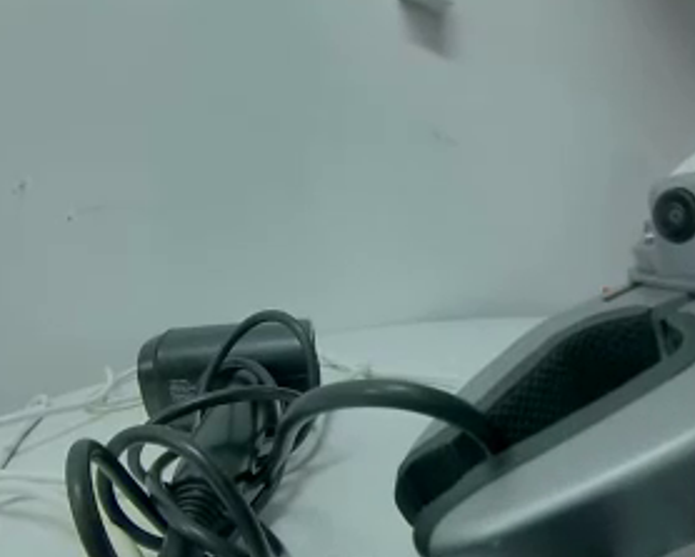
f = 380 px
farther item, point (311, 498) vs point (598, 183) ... point (598, 183)
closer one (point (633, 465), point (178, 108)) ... point (633, 465)
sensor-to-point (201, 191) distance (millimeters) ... 479
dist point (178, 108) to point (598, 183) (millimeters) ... 950
